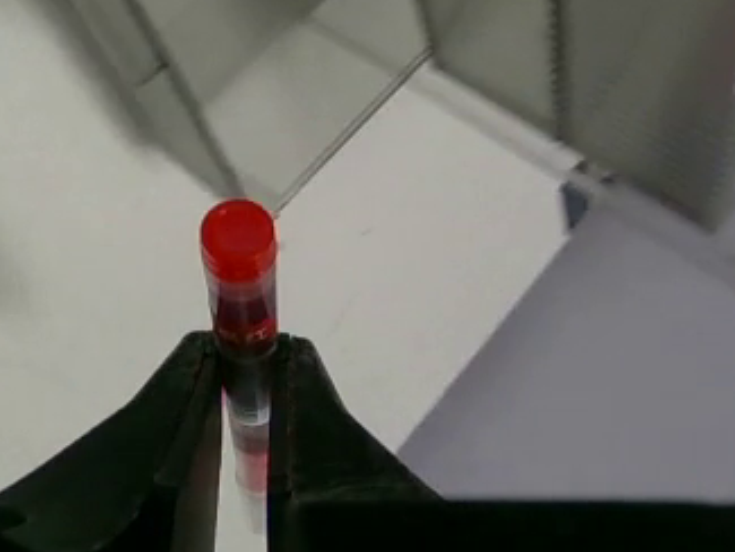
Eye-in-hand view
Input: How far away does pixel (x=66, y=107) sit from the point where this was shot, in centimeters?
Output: ~26.0 centimeters
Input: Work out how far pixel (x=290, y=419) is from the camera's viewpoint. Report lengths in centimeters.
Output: ~10.3 centimeters
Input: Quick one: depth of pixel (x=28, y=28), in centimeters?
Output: ~23.3 centimeters
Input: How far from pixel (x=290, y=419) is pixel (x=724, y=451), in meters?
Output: ~0.710 meters
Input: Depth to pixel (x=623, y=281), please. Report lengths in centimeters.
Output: ~80.3 centimeters
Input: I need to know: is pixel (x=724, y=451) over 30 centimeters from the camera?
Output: Yes
